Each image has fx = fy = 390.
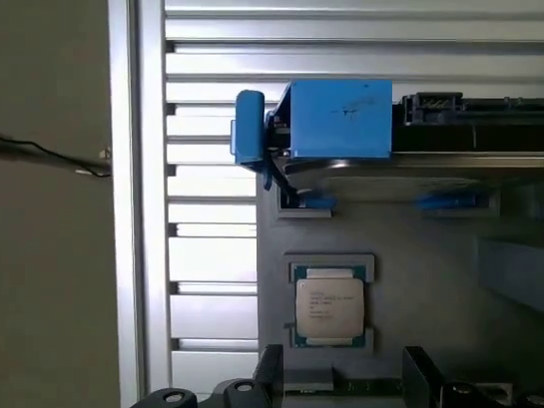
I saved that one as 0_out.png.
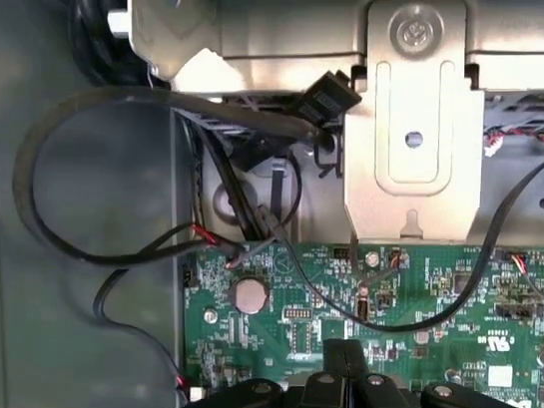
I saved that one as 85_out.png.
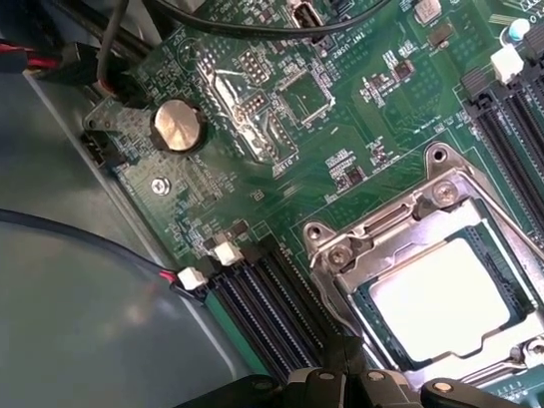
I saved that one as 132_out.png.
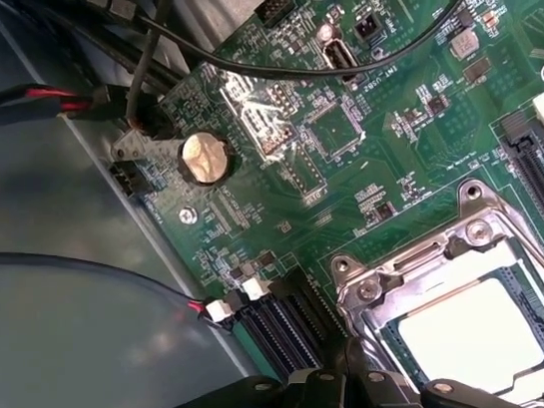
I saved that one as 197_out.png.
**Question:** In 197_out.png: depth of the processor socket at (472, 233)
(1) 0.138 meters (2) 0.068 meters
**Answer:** 1

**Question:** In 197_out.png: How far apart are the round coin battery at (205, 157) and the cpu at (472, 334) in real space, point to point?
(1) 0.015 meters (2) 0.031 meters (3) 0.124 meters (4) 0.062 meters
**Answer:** 3

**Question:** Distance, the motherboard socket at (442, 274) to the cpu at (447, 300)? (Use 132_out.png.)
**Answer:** 0.011 meters.

